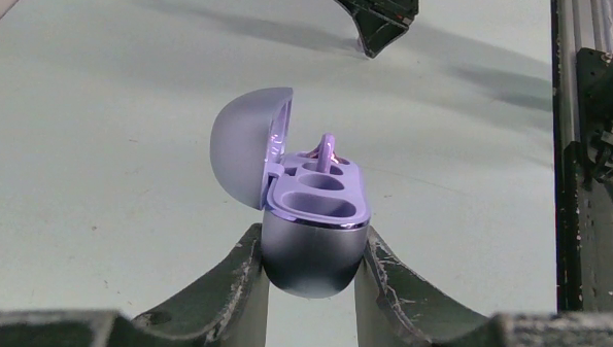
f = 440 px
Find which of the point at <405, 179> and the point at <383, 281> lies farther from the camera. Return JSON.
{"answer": "point at <405, 179>"}
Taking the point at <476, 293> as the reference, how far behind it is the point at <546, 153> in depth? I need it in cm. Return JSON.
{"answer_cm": 9.4}
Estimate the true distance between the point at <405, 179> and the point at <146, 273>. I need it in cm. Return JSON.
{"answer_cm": 27.9}
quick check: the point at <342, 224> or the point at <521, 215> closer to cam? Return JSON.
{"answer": "point at <342, 224>"}
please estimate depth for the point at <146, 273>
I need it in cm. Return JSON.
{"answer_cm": 41.3}
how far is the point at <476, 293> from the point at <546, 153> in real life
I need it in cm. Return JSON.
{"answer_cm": 20.7}
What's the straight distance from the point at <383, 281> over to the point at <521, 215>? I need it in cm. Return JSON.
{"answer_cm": 43.6}
